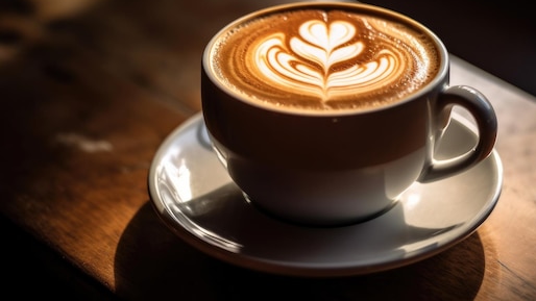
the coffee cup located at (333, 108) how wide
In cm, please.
I'd say 9.2 centimetres.
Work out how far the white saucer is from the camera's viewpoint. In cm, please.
44.4 centimetres from the camera.
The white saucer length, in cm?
close to 13.8 centimetres
